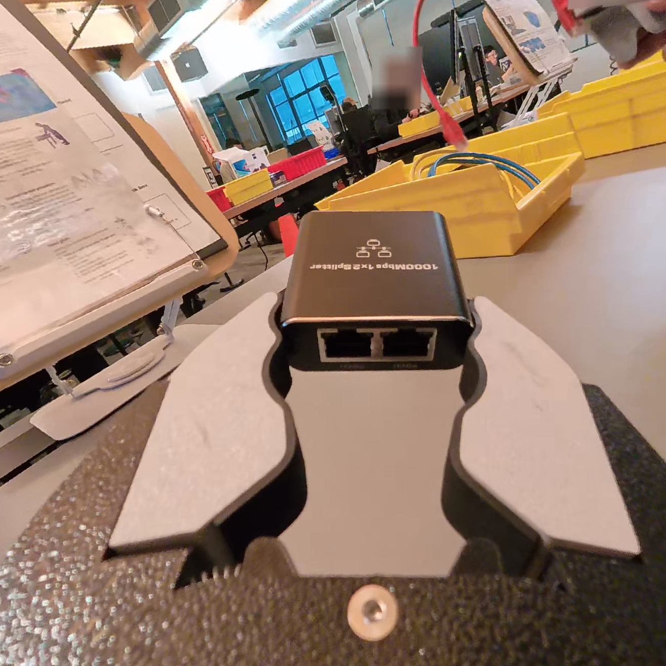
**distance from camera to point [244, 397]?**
0.09 m.

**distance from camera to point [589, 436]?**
0.07 m.

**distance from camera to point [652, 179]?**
0.46 m.

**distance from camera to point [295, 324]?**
0.11 m.

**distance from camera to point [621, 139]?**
0.62 m.

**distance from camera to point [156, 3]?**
4.97 m.

